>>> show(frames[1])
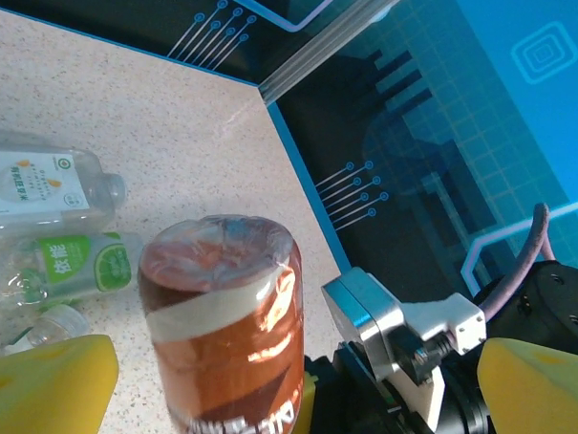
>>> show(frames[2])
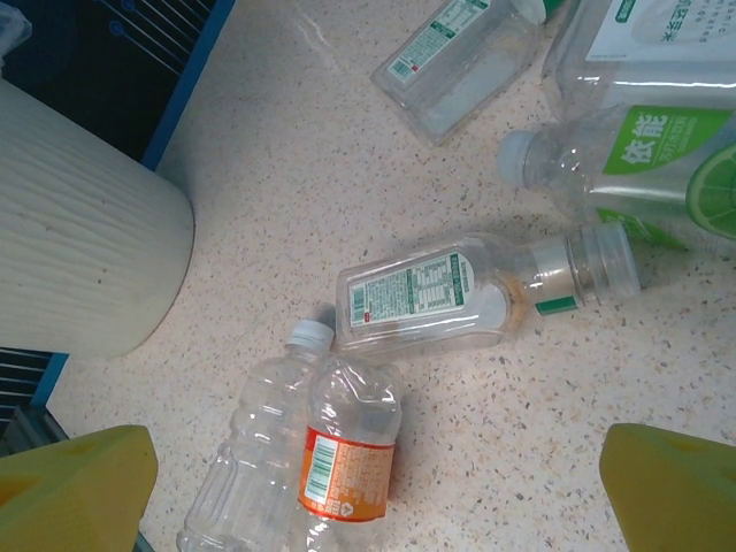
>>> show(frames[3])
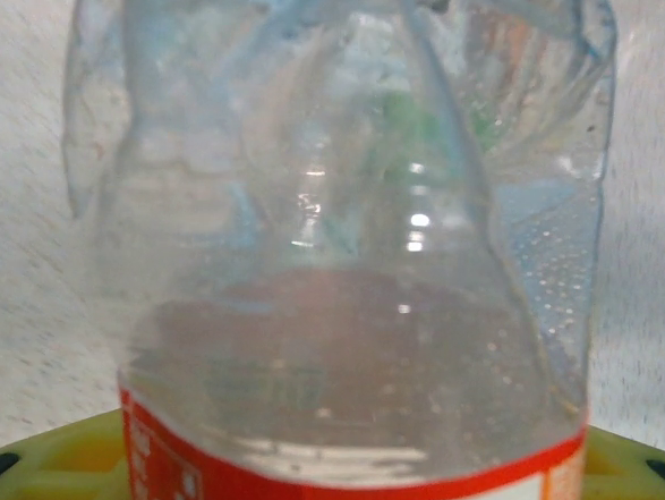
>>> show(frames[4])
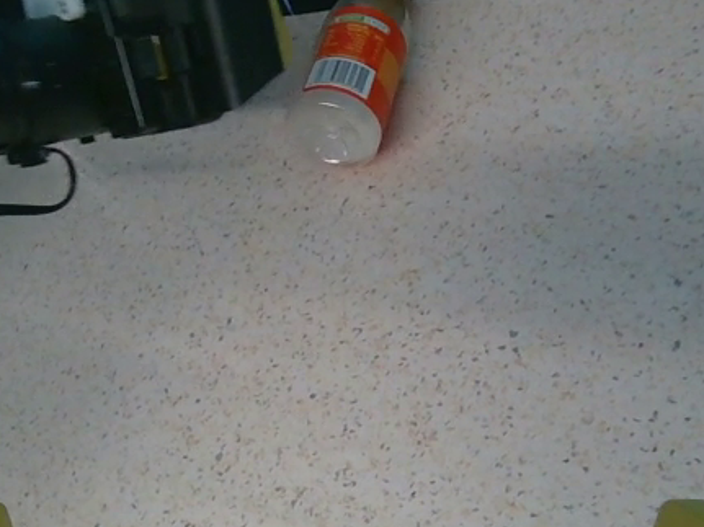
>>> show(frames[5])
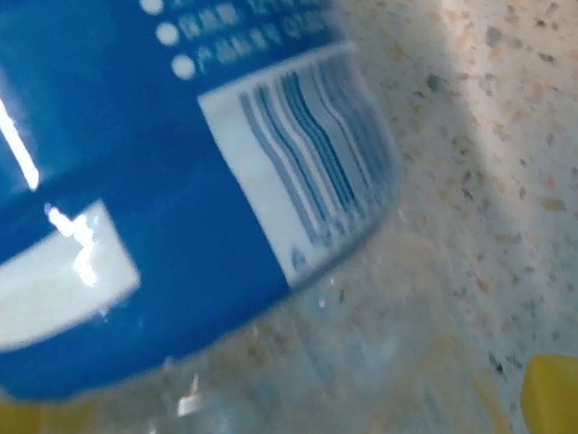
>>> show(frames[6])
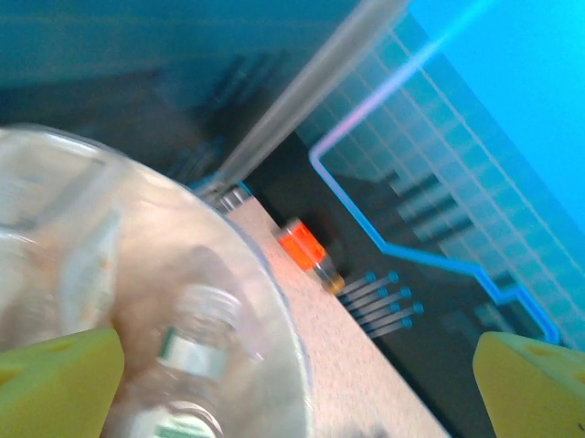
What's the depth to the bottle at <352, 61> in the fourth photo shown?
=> about 376 millimeters
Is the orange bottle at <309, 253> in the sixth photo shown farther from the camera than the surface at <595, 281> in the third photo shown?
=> yes
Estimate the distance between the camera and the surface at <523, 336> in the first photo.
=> about 186 millimeters
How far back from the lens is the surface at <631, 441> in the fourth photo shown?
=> about 277 millimeters
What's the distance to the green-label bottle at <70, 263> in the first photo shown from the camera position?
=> about 317 millimeters
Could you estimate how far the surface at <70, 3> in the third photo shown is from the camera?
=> about 336 millimeters
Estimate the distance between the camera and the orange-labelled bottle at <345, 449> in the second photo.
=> about 242 millimeters
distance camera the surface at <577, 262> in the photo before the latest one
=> about 119 millimeters
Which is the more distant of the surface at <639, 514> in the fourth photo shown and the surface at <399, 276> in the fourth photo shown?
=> the surface at <399, 276> in the fourth photo shown
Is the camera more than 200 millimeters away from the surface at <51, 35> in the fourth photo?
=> yes
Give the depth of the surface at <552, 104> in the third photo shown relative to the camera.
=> about 411 millimeters
